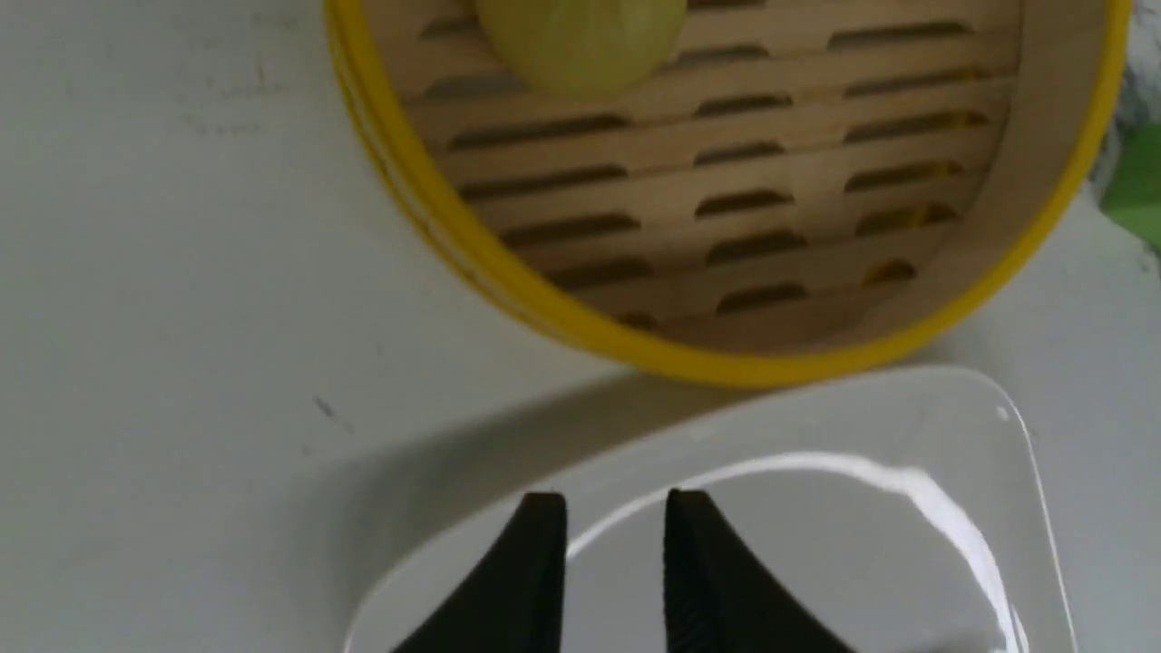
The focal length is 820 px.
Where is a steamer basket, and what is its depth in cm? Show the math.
Location: (744, 225)
Endpoints: (394, 193), (1074, 193)
Size in pixels = 1074 - 394 = 680 px
Physical size ≈ 18.6 cm
Distance = focal length × physical size / size in pixels = 820 × 18.6 / 680 = 22.4 cm
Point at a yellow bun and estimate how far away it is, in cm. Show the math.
Location: (582, 48)
Endpoints: (495, 49), (670, 49)
Size in pixels = 670 - 495 = 175 px
Physical size ≈ 4.8 cm
Distance = focal length × physical size / size in pixels = 820 × 4.8 / 175 = 22.5 cm
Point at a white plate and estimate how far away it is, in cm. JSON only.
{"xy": [864, 472], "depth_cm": 27.9}
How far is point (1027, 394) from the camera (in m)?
0.302
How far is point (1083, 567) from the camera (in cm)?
30.9
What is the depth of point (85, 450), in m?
0.232
